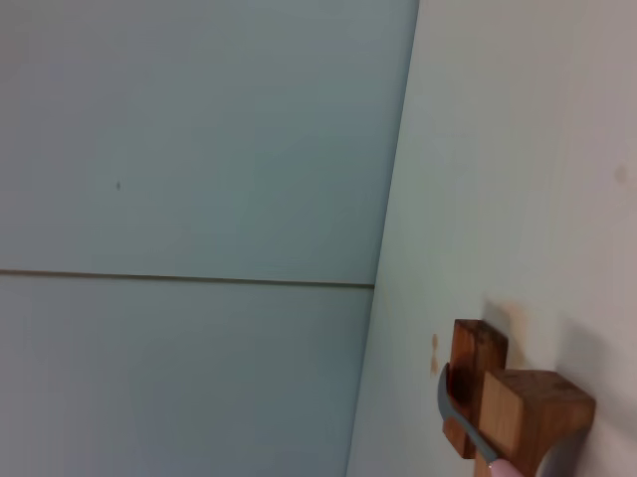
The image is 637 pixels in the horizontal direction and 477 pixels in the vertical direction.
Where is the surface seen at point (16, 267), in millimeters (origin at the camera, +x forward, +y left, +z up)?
(527, 267, -24)

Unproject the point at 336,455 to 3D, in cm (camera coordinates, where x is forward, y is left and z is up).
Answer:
(63.2, -1.2, -22.5)

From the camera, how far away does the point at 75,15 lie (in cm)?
47.1

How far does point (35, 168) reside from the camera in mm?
504

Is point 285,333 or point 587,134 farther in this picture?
point 285,333

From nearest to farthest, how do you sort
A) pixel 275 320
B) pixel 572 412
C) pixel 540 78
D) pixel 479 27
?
1. pixel 572 412
2. pixel 540 78
3. pixel 479 27
4. pixel 275 320

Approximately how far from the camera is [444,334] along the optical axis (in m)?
0.38

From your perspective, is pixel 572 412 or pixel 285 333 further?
pixel 285 333

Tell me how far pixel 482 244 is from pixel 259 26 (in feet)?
0.90

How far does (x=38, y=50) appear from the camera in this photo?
0.48 meters

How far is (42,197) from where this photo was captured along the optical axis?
0.51 meters

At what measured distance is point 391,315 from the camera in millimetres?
500

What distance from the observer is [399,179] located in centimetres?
50.1

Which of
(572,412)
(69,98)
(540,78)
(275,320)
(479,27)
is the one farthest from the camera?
(275,320)

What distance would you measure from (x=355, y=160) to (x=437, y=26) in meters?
0.14

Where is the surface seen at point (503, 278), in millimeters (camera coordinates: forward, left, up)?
(298, -88, -19)

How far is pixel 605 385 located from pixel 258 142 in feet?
1.20

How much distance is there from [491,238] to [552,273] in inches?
2.49

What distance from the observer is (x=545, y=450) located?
215 millimetres

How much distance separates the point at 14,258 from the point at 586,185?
47.0 cm

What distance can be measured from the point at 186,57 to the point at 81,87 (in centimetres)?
8.8

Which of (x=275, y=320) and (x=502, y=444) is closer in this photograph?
(x=502, y=444)

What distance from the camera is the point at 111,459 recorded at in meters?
0.60
